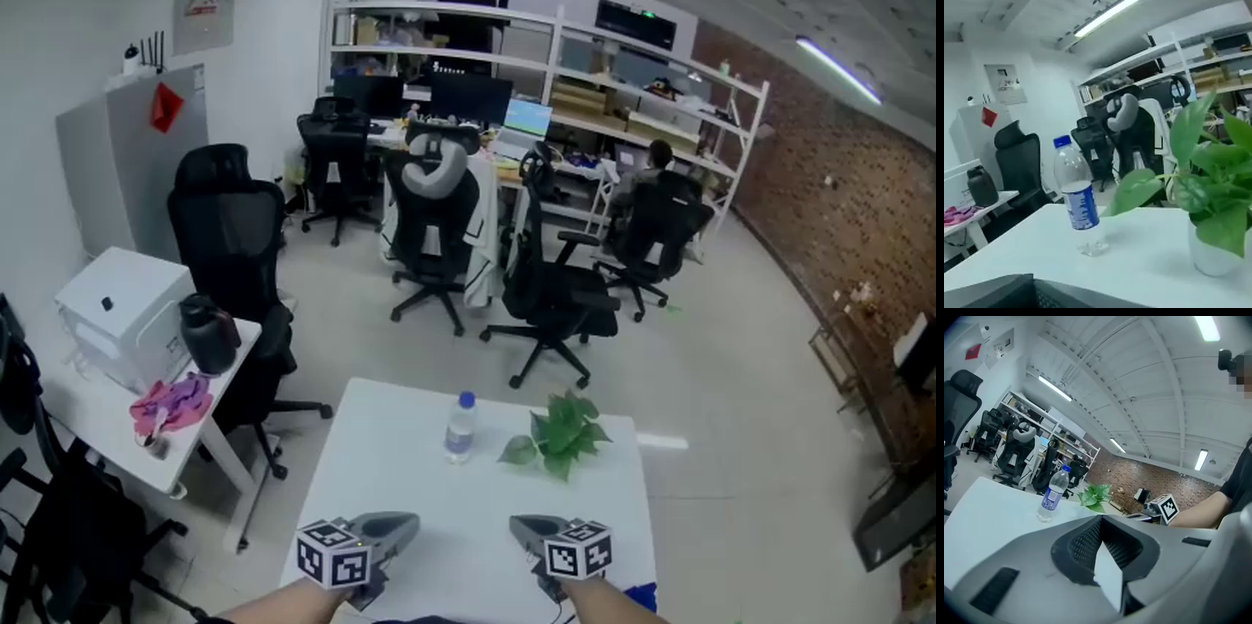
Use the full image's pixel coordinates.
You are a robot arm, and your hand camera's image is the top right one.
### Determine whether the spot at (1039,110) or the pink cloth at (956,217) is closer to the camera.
The pink cloth at (956,217)

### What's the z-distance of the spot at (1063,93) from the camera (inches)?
Approximately 131.4 inches

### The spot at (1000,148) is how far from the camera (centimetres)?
Approximately 134.6 centimetres

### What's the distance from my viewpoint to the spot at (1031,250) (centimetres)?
Approximately 35.8 centimetres

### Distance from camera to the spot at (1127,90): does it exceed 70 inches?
No

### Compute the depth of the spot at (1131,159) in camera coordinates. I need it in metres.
Approximately 1.606 metres

